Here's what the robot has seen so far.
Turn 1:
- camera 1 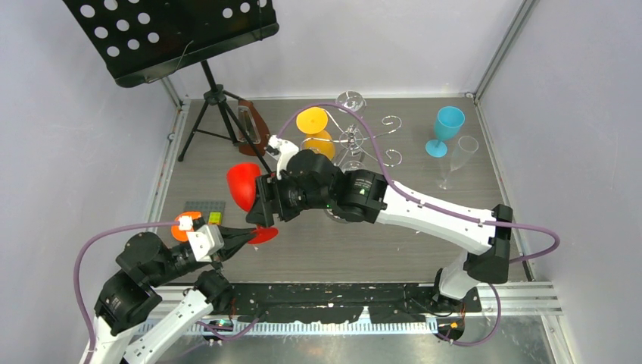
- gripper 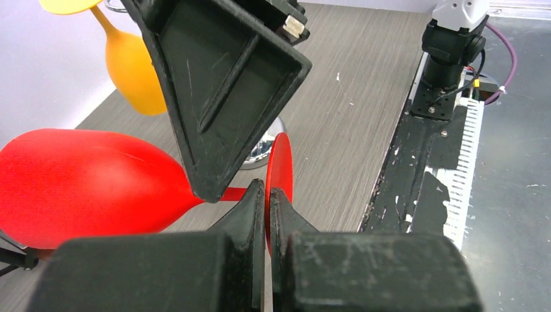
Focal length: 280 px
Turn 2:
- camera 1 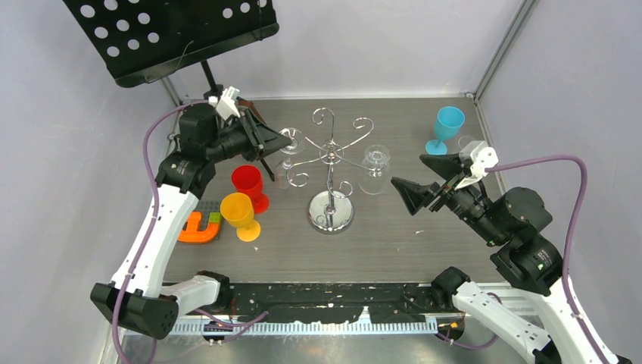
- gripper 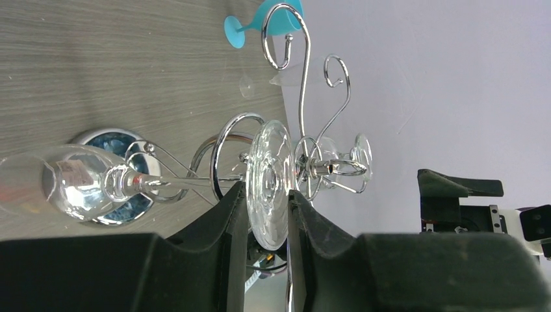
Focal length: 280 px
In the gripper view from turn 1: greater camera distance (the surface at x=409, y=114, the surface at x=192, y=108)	The surface at x=409, y=114.
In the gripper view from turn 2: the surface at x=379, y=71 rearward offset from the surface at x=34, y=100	40.1 cm.
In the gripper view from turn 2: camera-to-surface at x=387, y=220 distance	84.6 cm.
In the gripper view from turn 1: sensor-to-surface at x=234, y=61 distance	11.6 cm.
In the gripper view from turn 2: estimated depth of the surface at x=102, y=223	39.3 cm.
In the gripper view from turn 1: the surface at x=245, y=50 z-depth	11.3 cm.
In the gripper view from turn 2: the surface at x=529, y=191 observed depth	66.1 cm.
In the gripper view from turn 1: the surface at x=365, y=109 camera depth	56.3 cm.
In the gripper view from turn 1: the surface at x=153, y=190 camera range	16.3 cm.
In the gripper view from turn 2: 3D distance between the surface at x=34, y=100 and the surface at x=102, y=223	18.0 cm.
